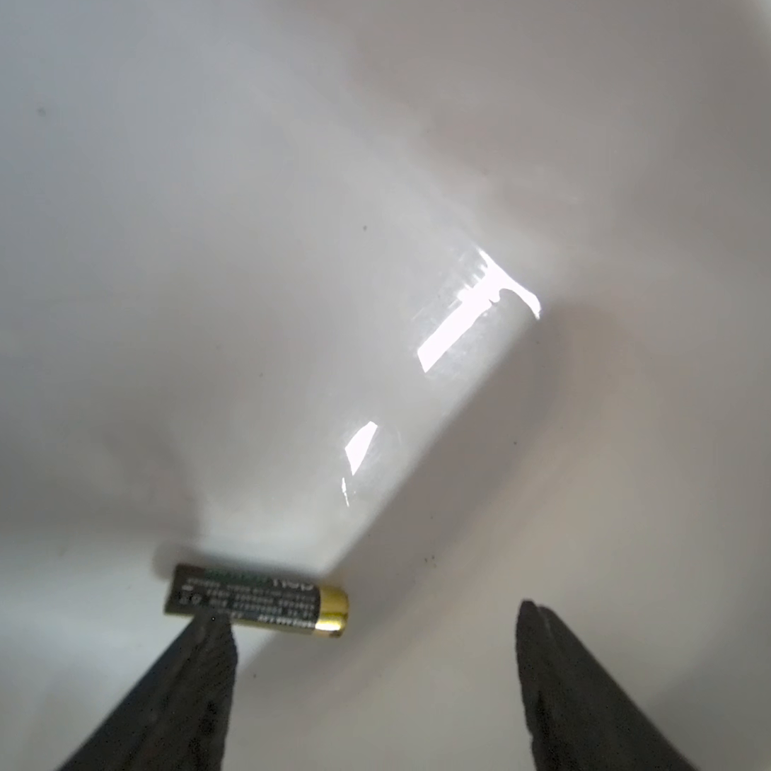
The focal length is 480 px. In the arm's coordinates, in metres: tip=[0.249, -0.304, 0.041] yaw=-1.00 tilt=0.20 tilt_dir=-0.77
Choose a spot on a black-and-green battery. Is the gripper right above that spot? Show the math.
Black-and-green battery: pixel (259, 601)
Spot straight below the gripper: (355, 526)
Gap right in the picture ≈ -0.025 m
Gap up in the picture ≈ -0.017 m
Picture right, in the arm's axes = (cos(yaw), sin(yaw)) = (cos(-1.00), sin(-1.00)) = (0.540, -0.841)
Picture up, in the arm's axes = (-sin(yaw), cos(yaw)) = (0.841, 0.540)
Move = gap right × picture right + gap up × picture up = -0.025 × (0.540, -0.841) + (-0.017) × (0.841, 0.540) = (-0.028, 0.012) m
New position = tip + move = (0.249, -0.304) + (-0.028, 0.012) = (0.221, -0.292) m
Length of the move = √((-0.028)² + 0.012²) = 0.030 m
Lined up (within 0.02 m)? 0.030 ≥ 0.02, so no
